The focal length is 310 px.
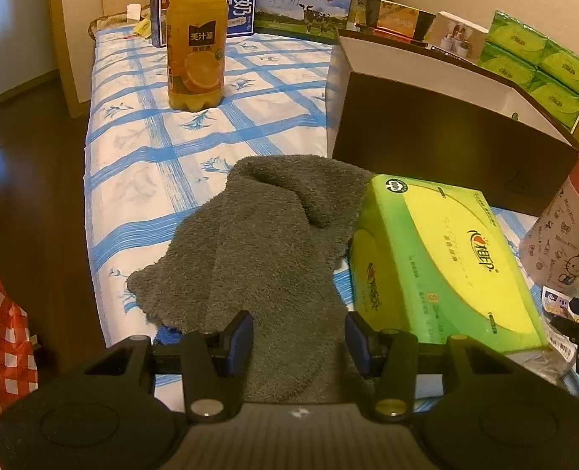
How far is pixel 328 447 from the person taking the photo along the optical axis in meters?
0.048

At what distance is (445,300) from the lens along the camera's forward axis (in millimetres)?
139

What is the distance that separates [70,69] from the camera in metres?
1.132

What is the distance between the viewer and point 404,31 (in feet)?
2.143

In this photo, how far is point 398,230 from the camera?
0.170 meters

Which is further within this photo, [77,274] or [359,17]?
[77,274]

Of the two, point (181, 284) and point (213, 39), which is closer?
point (181, 284)

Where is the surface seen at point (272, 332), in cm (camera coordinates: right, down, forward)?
(-1.0, 5.4, 16.9)

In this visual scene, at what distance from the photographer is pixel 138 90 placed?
0.454 m

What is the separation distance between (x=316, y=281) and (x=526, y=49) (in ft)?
2.266

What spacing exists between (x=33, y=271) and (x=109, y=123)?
0.742 m

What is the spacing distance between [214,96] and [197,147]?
0.124 m

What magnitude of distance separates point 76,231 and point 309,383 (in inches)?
40.71

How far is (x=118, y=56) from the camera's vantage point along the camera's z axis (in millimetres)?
607

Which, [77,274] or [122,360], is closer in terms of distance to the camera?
[122,360]

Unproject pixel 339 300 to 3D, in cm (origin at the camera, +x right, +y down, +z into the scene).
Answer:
(3.4, 4.5, 21.1)

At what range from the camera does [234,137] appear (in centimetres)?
36.6

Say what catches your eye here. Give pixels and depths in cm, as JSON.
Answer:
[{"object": "grey towel", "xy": [265, 236], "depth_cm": 20.3}, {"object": "green tissue pack", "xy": [442, 261], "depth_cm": 15.5}, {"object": "dark open box", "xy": [434, 142], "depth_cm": 28.0}, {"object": "orange juice bottle", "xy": [196, 45], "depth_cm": 34.6}, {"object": "blue-checked tablecloth", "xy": [148, 142], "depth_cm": 34.3}]
